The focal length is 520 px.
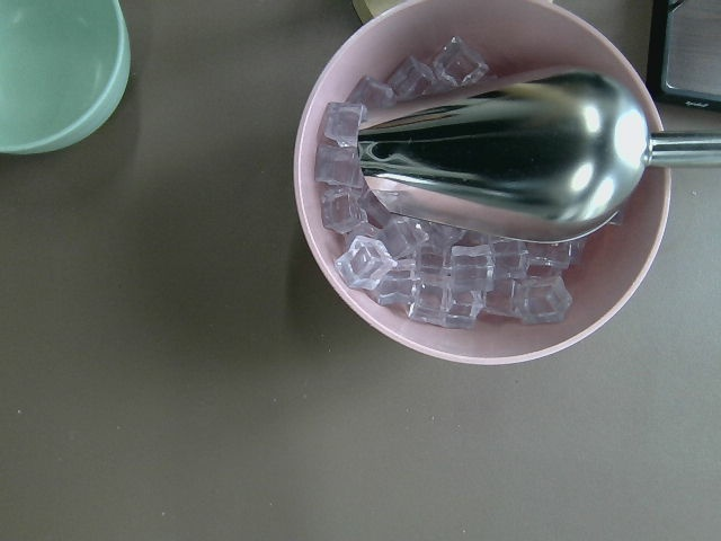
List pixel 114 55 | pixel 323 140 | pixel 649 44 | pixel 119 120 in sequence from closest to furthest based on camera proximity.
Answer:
pixel 323 140 < pixel 114 55 < pixel 119 120 < pixel 649 44

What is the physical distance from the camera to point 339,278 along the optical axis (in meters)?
0.275

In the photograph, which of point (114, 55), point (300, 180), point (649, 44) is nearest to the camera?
point (300, 180)

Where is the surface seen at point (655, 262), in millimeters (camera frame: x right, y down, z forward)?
(208, -5, 369)

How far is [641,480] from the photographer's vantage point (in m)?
0.358

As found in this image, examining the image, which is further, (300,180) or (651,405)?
(651,405)

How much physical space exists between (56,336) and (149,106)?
166 mm

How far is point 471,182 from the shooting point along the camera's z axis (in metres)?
0.265

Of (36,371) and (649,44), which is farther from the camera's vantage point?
(649,44)

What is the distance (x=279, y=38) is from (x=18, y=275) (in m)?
0.238

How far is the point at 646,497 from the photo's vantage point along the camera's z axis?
1.172ft

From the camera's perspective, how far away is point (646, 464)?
0.359 meters

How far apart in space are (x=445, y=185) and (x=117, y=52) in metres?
0.205

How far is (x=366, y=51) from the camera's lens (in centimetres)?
28.4

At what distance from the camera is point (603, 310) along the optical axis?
27.0 centimetres

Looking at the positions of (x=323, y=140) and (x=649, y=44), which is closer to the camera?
(x=323, y=140)

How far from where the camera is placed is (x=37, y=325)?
344mm

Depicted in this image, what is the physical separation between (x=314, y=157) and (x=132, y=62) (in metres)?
0.167

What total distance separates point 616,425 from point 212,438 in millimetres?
275

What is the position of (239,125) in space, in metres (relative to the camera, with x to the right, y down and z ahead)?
(-0.084, -0.099, 0.359)

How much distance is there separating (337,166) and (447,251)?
8.1 centimetres

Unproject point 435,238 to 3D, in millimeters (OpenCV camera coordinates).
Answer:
(43, -18, 302)

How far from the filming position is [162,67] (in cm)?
35.9
